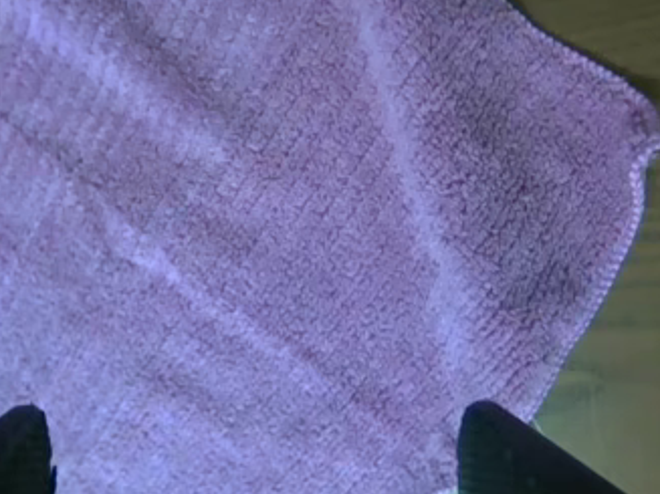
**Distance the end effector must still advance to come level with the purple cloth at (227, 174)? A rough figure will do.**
About 15 centimetres along the axis.

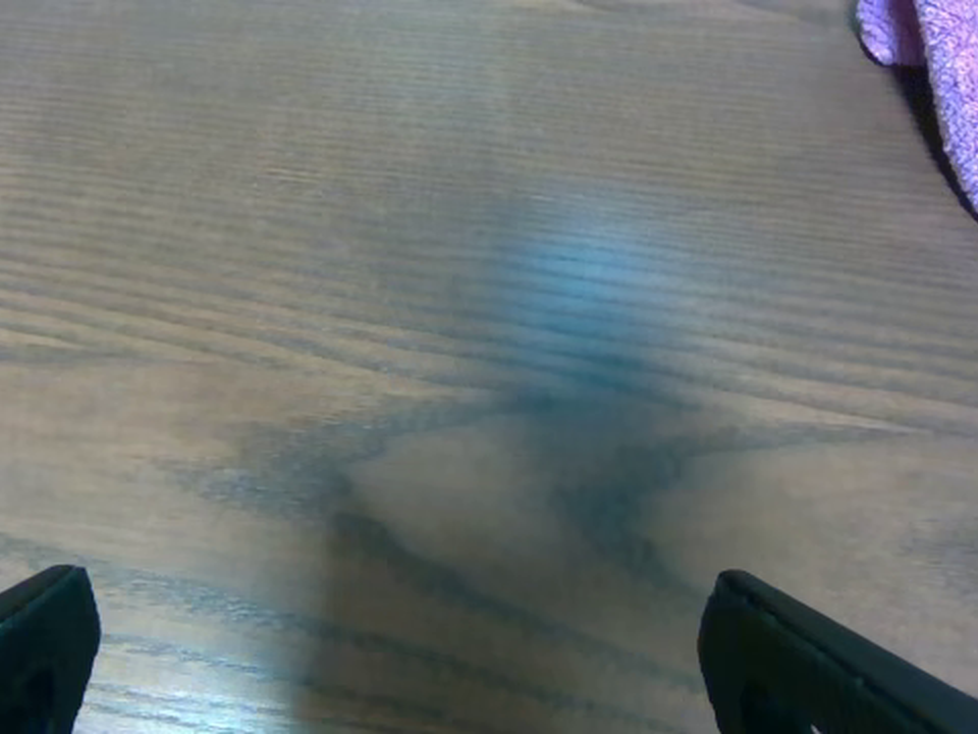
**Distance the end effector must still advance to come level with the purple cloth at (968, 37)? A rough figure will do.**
About 21 centimetres along the axis.

